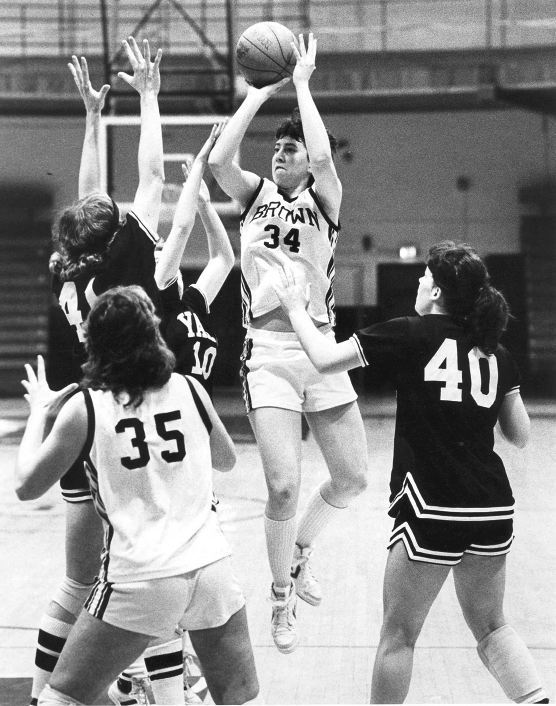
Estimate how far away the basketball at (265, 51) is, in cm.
746.1
